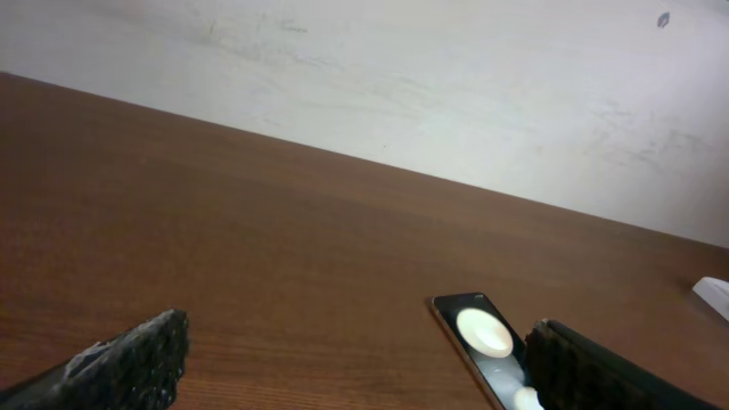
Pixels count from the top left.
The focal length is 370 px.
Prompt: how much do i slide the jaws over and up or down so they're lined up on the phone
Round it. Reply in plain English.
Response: The planar move that aligns the end effector with the phone is 12 cm to the right and 20 cm down.

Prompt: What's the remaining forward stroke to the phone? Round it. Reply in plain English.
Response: The axial distance from the jaws to the phone is 16 cm.

